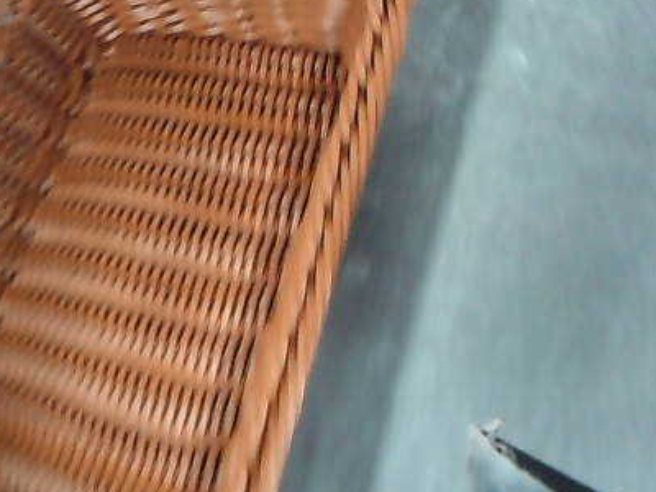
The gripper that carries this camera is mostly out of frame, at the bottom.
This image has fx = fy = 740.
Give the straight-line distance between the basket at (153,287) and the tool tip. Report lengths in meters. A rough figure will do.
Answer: 0.19
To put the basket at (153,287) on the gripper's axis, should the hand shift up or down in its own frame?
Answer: down
